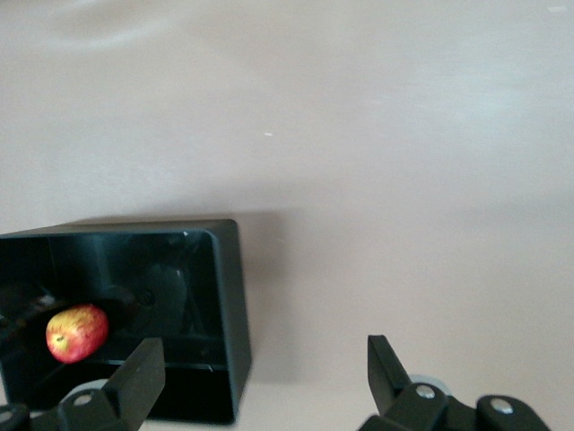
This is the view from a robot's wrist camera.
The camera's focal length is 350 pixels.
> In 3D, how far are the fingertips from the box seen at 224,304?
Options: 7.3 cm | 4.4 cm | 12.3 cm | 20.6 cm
20.6 cm
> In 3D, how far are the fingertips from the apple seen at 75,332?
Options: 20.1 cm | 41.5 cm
41.5 cm
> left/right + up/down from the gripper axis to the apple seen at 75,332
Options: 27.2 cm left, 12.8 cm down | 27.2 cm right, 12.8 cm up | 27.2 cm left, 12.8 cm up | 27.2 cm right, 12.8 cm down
27.2 cm left, 12.8 cm down
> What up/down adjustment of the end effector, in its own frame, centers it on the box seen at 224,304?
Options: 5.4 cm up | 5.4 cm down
5.4 cm down
